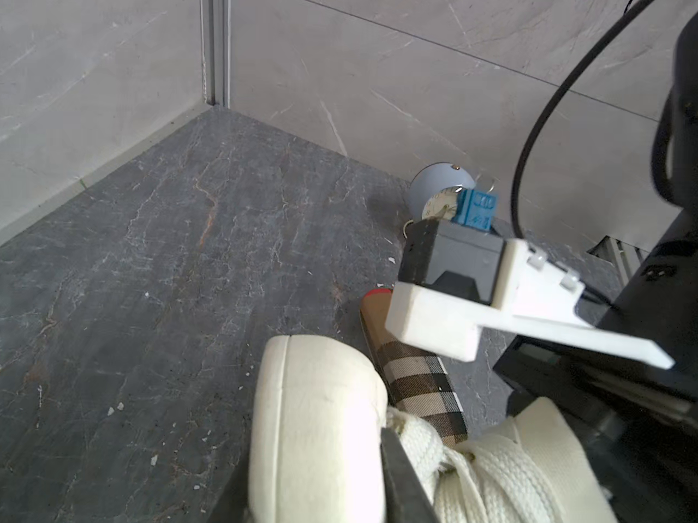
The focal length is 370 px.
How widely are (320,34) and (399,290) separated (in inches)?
22.07

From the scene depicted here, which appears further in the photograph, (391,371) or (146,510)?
(391,371)

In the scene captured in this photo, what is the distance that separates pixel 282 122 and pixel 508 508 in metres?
0.670

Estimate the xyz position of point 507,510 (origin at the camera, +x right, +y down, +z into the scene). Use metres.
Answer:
(0.054, 0.080, 0.132)

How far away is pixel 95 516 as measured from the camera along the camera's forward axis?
0.800ft

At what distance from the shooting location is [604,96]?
0.517 meters

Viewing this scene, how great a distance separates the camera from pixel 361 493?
67 mm

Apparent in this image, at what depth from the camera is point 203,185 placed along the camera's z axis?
1.599ft

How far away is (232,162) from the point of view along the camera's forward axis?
53.4cm

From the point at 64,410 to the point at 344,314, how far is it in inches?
10.19

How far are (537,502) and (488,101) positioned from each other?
55.0 cm

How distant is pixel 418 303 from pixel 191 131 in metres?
0.550

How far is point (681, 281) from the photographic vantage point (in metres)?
0.153

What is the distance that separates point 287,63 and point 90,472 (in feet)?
1.948

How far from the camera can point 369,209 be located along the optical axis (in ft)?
1.763

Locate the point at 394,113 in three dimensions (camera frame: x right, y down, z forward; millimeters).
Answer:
(75, -235, 617)

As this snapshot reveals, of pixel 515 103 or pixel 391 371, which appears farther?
pixel 515 103

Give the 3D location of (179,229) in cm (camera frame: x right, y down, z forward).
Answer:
(-20.5, -3.7, 42.7)

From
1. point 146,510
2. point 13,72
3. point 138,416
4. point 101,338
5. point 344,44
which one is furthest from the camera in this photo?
point 344,44

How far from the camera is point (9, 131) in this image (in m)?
0.357

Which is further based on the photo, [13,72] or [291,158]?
[291,158]

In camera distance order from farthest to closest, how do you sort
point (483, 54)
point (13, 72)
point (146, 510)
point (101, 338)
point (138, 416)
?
point (483, 54)
point (13, 72)
point (101, 338)
point (138, 416)
point (146, 510)

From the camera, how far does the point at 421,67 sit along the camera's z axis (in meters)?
0.563
